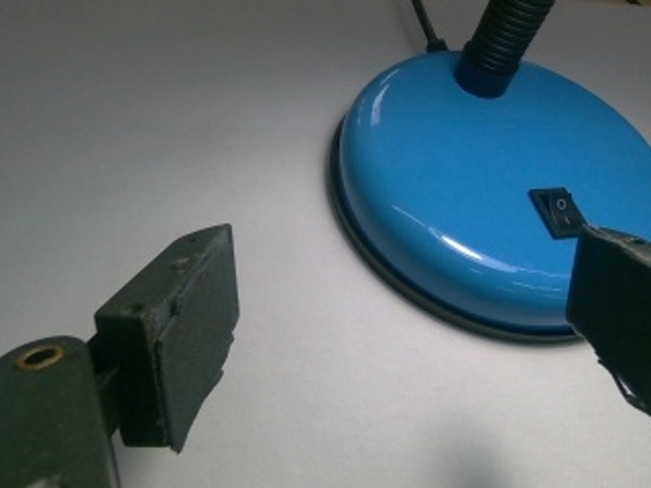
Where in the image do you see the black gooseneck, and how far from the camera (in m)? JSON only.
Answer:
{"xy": [503, 37], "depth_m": 0.163}

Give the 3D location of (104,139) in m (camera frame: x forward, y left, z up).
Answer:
(0.182, 0.087, 0.042)

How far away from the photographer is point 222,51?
8.85 inches

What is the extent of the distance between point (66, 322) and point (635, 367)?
0.146m

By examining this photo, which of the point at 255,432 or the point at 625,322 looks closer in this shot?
the point at 625,322

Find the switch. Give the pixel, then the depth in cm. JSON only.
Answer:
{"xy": [558, 212], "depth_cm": 14.8}

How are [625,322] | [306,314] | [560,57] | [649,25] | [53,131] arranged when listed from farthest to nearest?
1. [649,25]
2. [560,57]
3. [53,131]
4. [306,314]
5. [625,322]

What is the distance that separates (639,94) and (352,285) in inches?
8.81

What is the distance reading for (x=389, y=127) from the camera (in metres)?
0.167

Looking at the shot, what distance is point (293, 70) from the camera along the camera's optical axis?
22.2 cm

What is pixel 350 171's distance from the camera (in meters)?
0.161

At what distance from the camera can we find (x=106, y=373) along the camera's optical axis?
6.5 cm

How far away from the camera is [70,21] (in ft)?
0.739

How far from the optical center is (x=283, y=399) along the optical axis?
0.129 m

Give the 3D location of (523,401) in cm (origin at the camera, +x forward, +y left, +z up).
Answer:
(13.5, -6.3, -5.0)

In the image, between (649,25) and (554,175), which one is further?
(649,25)

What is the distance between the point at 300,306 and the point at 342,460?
4.9 cm

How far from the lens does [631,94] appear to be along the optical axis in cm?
24.5

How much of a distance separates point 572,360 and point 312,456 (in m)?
0.093
